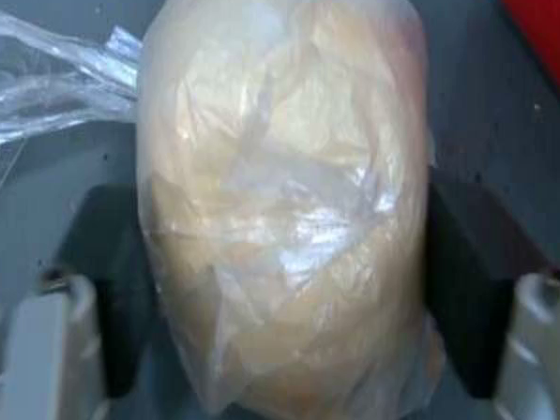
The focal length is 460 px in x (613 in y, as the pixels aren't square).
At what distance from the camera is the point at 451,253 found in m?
0.10

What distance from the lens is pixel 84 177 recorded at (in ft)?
0.44

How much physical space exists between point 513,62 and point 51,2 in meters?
0.18

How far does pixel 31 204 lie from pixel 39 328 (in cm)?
7.0

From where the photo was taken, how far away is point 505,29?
0.18 meters

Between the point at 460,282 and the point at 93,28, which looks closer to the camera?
the point at 460,282

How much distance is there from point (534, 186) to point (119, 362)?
12.8 centimetres

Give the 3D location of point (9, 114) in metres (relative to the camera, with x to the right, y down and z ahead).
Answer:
(-0.089, -0.023, 0.140)

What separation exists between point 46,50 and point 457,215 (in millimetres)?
141

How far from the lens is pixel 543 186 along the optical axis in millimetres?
147

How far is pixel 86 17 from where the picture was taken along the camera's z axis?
6.43 inches

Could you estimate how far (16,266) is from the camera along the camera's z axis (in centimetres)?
12.0

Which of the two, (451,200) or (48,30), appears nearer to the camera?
(451,200)

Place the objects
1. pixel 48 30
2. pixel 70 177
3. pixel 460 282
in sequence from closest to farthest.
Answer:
pixel 460 282 < pixel 70 177 < pixel 48 30

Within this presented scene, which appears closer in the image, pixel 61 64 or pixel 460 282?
pixel 460 282

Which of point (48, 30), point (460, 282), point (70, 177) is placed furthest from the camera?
point (48, 30)

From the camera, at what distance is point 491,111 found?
15.7 centimetres

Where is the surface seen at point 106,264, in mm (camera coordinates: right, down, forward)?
(-34, 8, 87)

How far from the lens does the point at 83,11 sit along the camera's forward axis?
0.16 m

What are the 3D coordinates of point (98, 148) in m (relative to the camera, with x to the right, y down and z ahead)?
(-0.059, -0.015, 0.140)

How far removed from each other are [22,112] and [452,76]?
5.85 inches

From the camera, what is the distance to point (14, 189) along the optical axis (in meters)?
0.13
